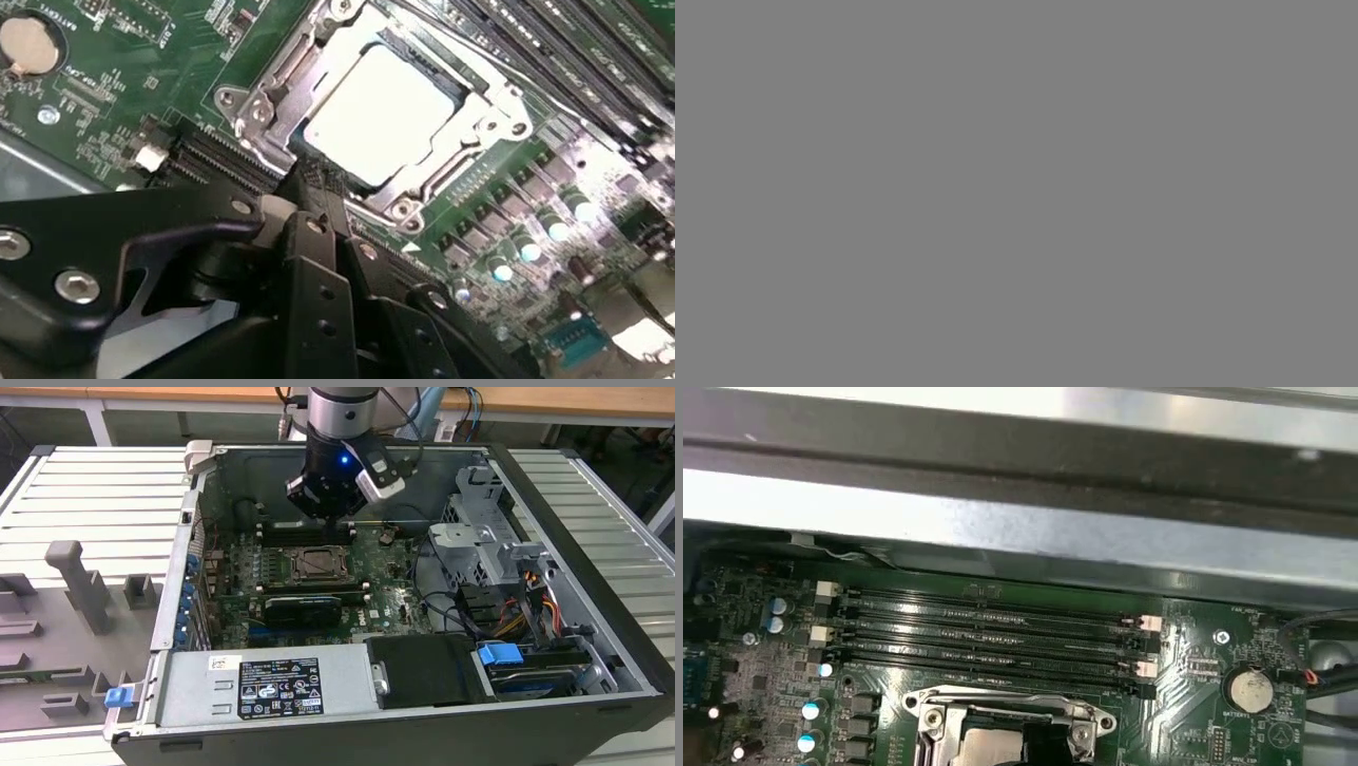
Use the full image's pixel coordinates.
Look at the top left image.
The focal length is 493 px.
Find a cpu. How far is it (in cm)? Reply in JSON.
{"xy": [376, 113], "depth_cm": 17.3}
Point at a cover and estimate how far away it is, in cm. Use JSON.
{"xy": [418, 178], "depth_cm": 18.9}
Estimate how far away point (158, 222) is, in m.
0.09
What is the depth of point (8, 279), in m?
0.07
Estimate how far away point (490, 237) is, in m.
0.21
